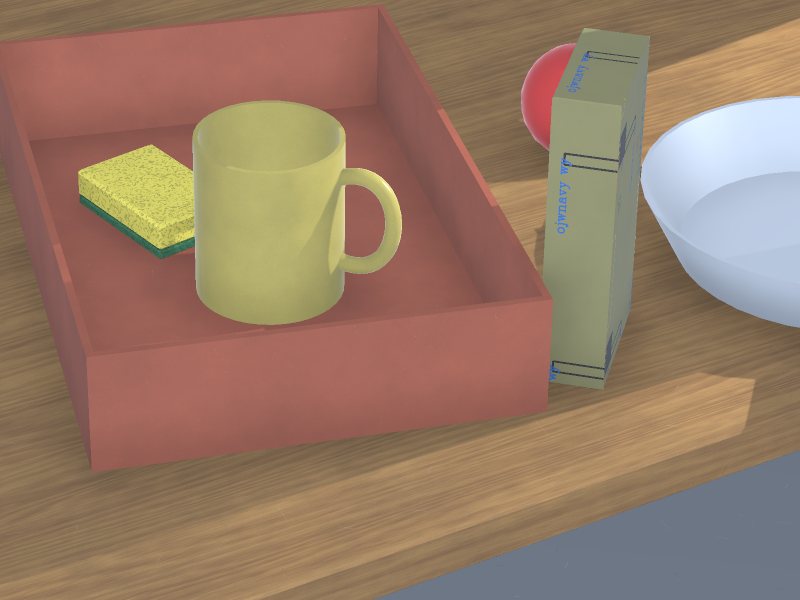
1. What's the 3D distance the box at x=593, y=202 to the mug at x=277, y=217?
[A] 0.1 m
[B] 0.2 m
B
2. Estimate the distance that separates point x=498, y=286 and point x=342, y=24.
[A] 0.2 m
[B] 0.3 m
B
3. How far off is the mug at x=277, y=217 from whoever took this picture?
[A] 0.9 m
[B] 1.6 m
[C] 3.0 m
B
4. Distance from camera: which is greater, point x=120, y=349 or point x=342, y=24?
[A] point x=342, y=24
[B] point x=120, y=349
A
